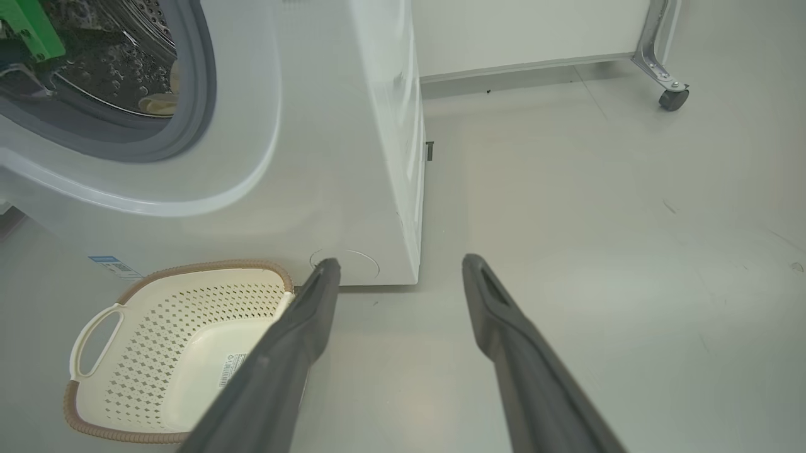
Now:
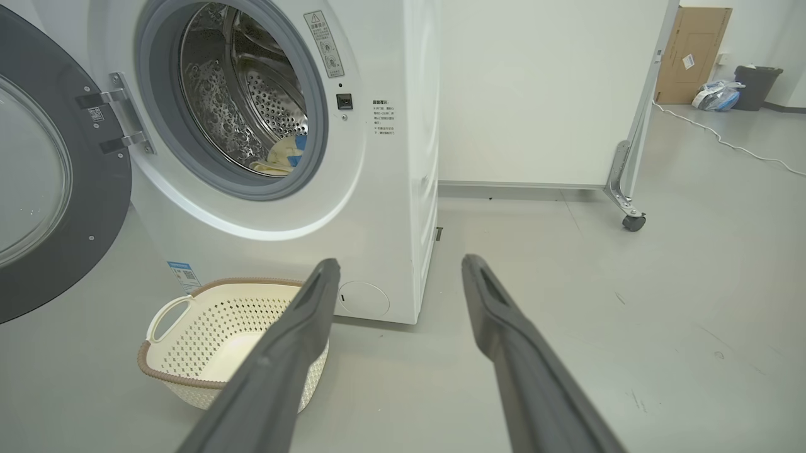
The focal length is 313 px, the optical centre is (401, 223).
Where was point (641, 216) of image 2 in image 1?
[684, 89]
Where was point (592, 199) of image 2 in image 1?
[615, 73]
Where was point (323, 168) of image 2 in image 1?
[225, 97]
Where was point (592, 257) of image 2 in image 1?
[627, 153]
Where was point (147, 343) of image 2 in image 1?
[73, 383]
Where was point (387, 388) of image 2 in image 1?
[394, 370]
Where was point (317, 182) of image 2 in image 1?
[221, 118]
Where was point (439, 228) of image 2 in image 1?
[429, 142]
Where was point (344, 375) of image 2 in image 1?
[339, 360]
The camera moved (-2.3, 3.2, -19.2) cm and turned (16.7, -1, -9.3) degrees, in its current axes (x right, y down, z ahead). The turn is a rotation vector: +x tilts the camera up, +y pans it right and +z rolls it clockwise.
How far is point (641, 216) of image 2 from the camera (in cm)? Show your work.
In image 1: (684, 89)
Lens distortion: too large to triangulate
Depth by eye ~ 93.9 cm
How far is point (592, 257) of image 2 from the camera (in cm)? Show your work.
In image 1: (627, 153)
Lens distortion: small
Corrected for the turn = (627, 153) rotated by (-16.7, 1, 9.3) degrees = (635, 283)
Disparity in x = 635 - 592 = 43 px
Pixels from centre = 635 - 401 = 234 px
Depth = (focal length * move right - pixels from centre * move ahead) / disparity = (313 * (-2.3) - 234 * (-19.2)) / 43 = (-719.9 - (-4492.8)) / 43 = 3772.9 / 43 = 87.7 cm
